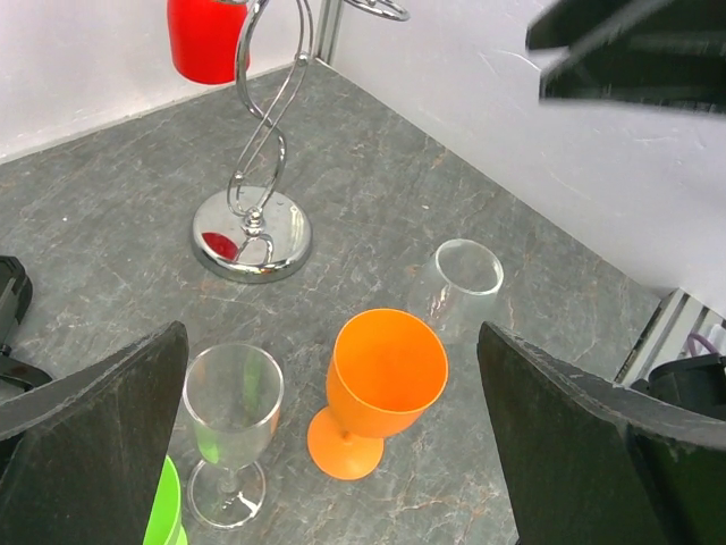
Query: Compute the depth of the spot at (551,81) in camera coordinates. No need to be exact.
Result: 21 cm.
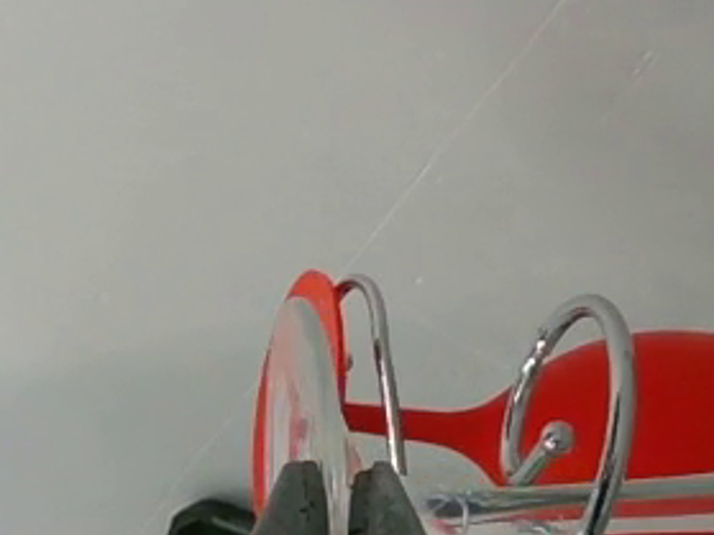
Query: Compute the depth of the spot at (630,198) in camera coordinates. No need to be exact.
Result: 55 cm.
